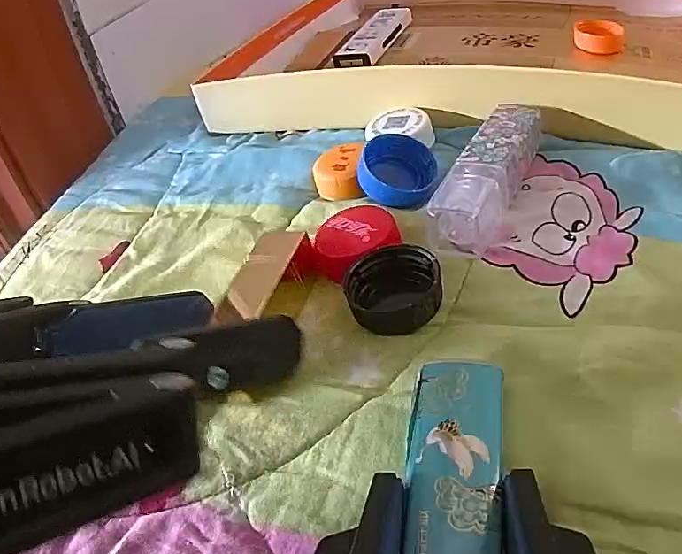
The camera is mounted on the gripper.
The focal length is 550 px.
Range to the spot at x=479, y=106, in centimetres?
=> 23 cm
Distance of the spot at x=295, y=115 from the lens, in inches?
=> 11 in
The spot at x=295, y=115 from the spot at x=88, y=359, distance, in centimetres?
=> 21 cm
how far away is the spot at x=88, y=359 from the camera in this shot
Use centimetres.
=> 10 cm
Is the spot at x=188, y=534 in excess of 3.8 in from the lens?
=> yes
